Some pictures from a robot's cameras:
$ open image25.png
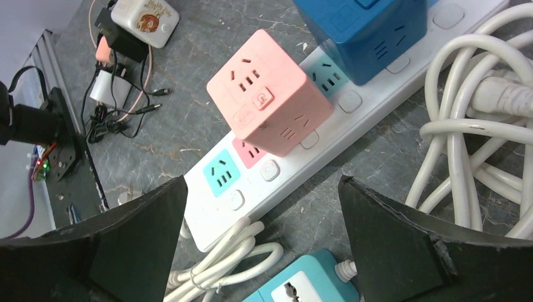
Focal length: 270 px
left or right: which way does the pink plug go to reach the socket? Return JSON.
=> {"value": "right"}
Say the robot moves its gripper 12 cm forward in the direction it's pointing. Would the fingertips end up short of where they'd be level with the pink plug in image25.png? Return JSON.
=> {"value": false}
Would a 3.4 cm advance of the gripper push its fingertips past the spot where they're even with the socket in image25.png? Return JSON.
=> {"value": false}
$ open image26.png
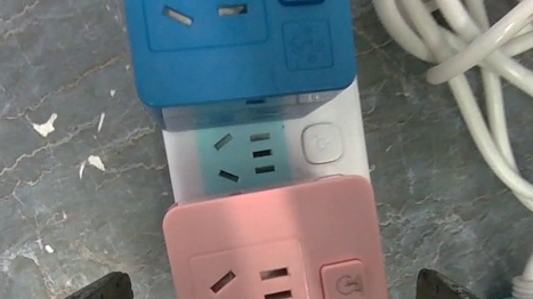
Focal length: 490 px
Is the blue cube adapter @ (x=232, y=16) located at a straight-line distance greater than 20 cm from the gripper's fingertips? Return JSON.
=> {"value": false}
